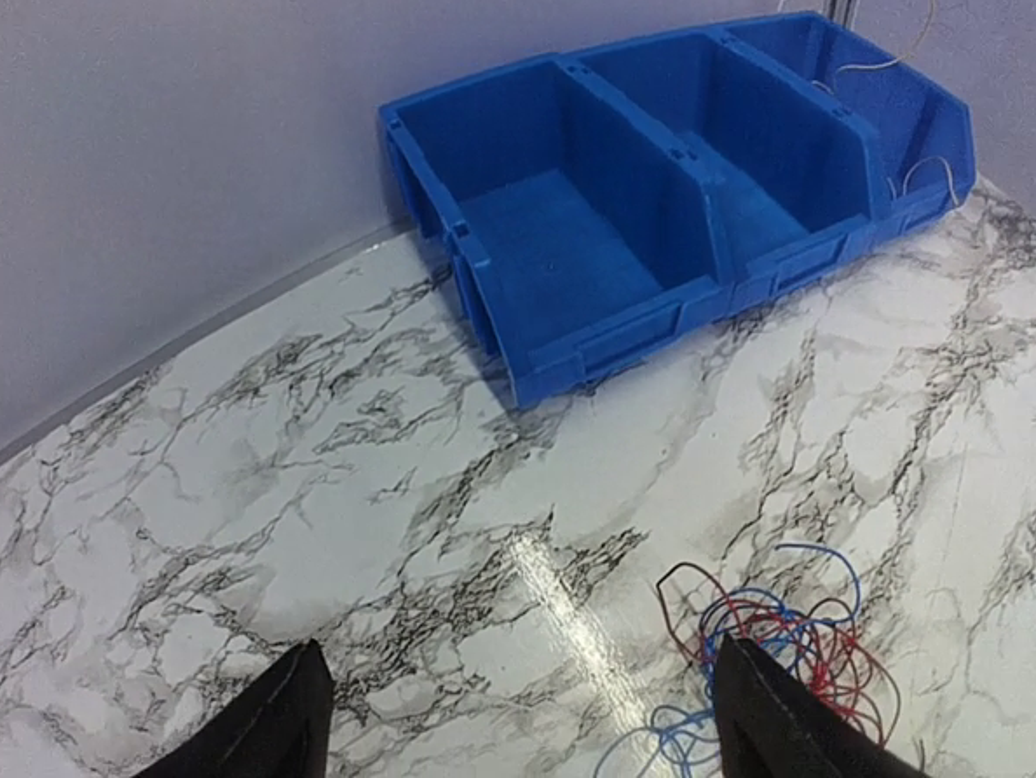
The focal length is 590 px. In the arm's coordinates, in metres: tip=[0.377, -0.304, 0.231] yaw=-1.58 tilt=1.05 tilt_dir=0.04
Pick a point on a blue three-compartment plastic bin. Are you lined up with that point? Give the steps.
Blue three-compartment plastic bin: at (620, 194)
Where the gripper would land, going straight down: (559, 715)
Error right in the image ≈ 0.062 m
Error up in the image ≈ 0.341 m
Image right, in the arm's axes = (cos(yaw), sin(yaw)) = (cos(-1.58), sin(-1.58)) = (-0.009, -1.000)
Image up, in the arm's axes = (-sin(yaw), cos(yaw)) = (1.000, -0.009)
Move = error right × image right + error up × image up = 0.062 × (-0.009, -1.000) + 0.341 × (1.000, -0.009) = (0.340, -0.065) m
Goal = tip + move = (0.377, -0.304) + (0.340, -0.065) = (0.717, -0.369) m
Distance to move = √(0.340² + (-0.065)²) = 0.346 m
Lined up (within 0.02 m)? 0.346 ≥ 0.02, so no
